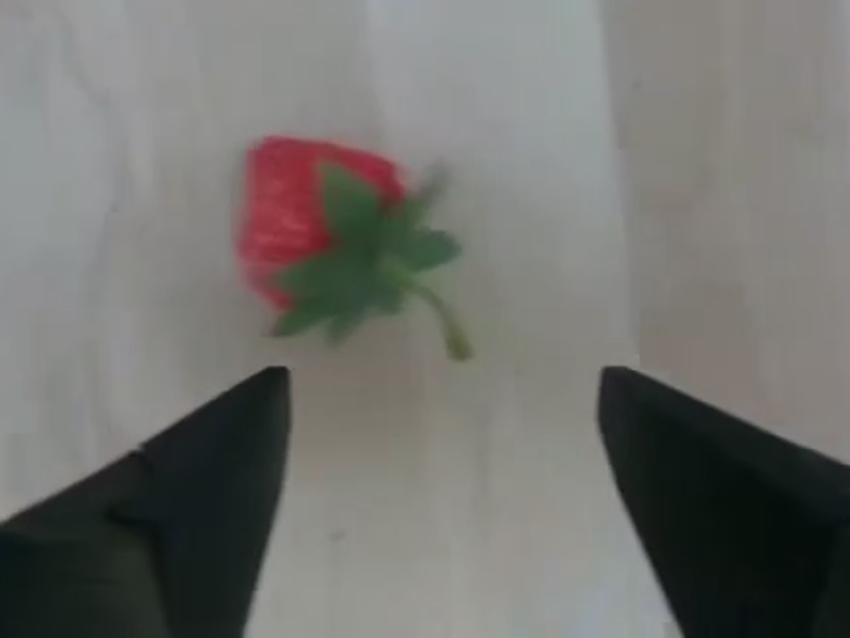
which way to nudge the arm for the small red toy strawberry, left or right Left
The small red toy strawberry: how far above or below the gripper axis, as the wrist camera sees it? Up: 20 mm
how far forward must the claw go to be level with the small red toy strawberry 27 mm
